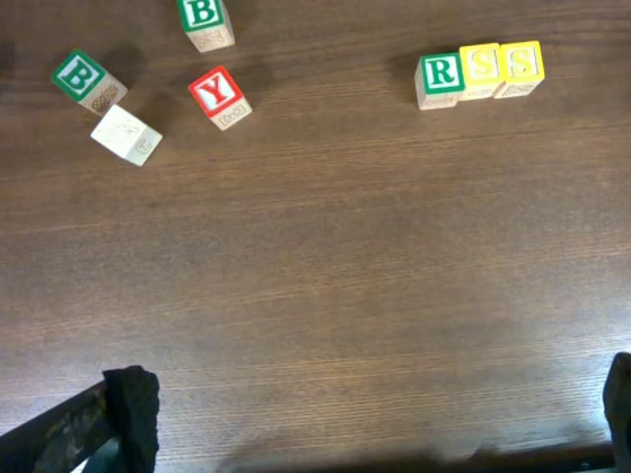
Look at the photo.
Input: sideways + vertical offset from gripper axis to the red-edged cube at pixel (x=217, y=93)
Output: 11.0 cm left and 3.0 cm up to line up with the red-edged cube at pixel (x=217, y=93).
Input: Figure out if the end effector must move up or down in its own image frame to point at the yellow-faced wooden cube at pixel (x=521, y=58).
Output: Shift up, then it points at the yellow-faced wooden cube at pixel (x=521, y=58).
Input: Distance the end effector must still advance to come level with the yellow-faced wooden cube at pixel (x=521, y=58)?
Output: Still 27.2 cm.
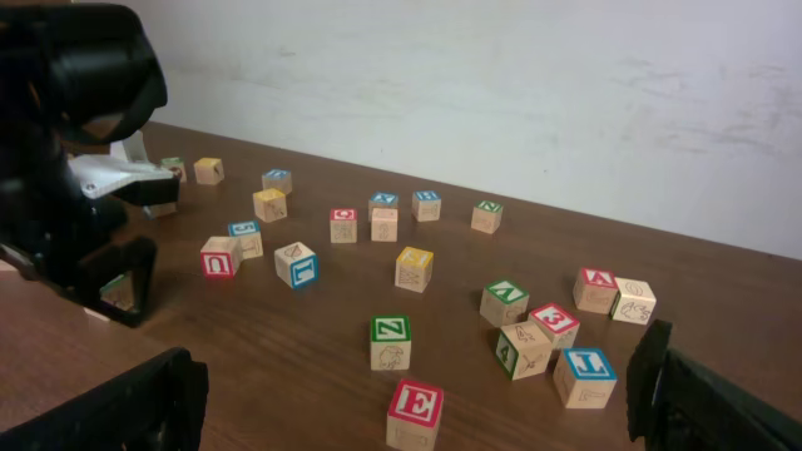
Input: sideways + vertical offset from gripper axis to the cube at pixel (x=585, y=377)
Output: 13.1 cm right and 14.5 cm down to line up with the cube at pixel (x=585, y=377).
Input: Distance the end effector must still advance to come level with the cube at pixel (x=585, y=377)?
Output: Still 14.2 cm.
